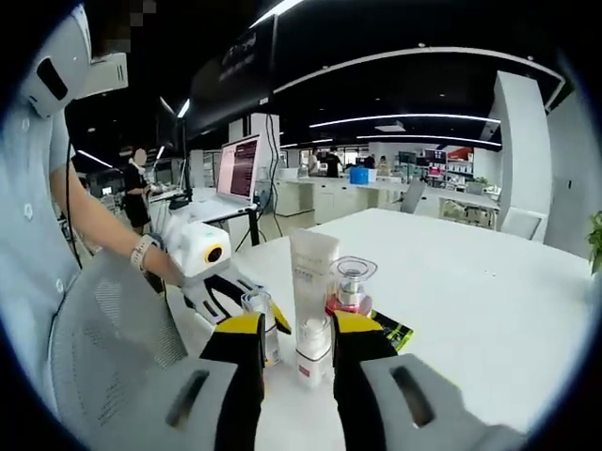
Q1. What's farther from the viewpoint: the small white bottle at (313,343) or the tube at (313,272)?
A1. the tube

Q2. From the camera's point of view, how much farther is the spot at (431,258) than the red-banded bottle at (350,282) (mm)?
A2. 326 mm

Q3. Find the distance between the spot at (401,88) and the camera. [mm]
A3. 2678 mm

